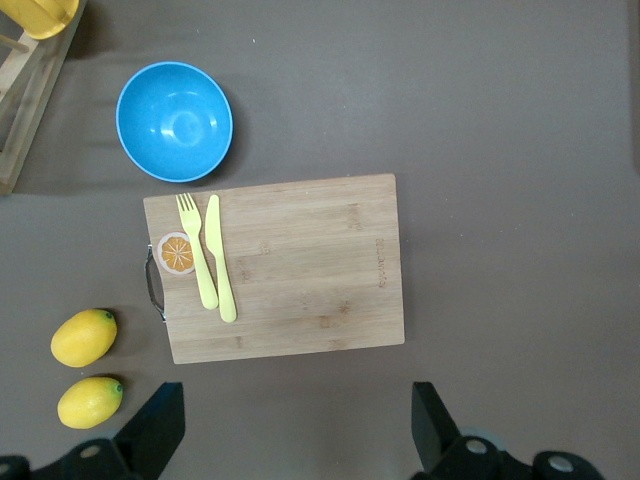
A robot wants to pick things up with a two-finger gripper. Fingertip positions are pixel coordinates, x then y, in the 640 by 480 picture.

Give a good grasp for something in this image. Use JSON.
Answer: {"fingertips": [[69, 379], [118, 419]]}

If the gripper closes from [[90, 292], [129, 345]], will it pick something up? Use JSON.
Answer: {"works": false, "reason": "slips"}

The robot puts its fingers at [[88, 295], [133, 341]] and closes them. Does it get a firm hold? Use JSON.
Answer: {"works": false, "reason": "slips"}

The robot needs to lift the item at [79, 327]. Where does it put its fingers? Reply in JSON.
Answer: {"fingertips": [[67, 311], [109, 359]]}

